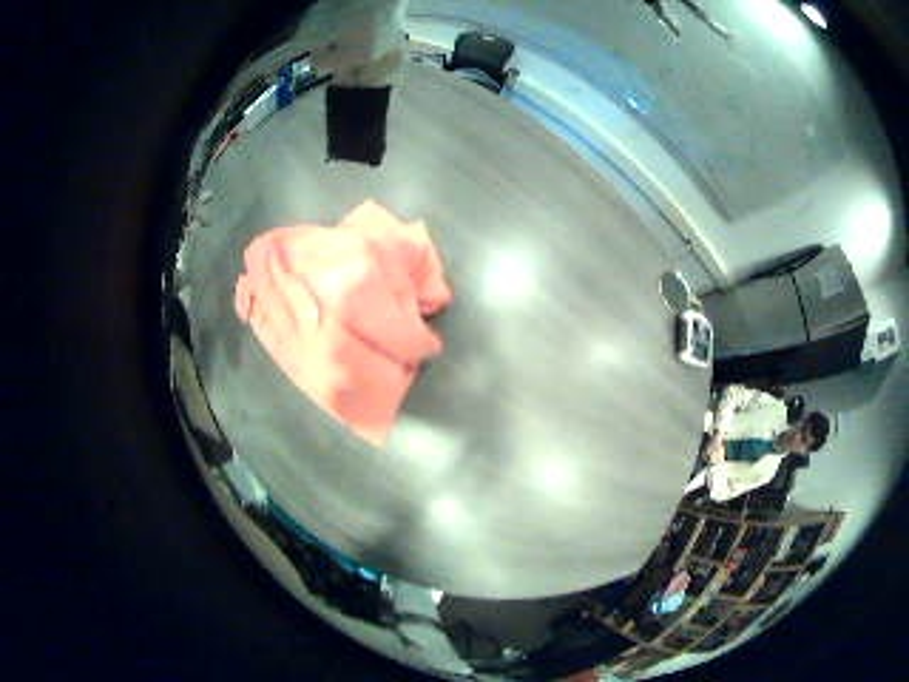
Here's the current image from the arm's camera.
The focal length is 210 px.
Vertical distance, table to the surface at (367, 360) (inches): 2
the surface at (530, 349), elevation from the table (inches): 0
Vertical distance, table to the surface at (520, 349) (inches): 0
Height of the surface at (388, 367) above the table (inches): 2
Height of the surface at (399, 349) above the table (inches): 3
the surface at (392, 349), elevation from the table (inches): 3
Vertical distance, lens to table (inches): 14
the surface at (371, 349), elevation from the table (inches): 2
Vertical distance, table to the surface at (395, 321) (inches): 3
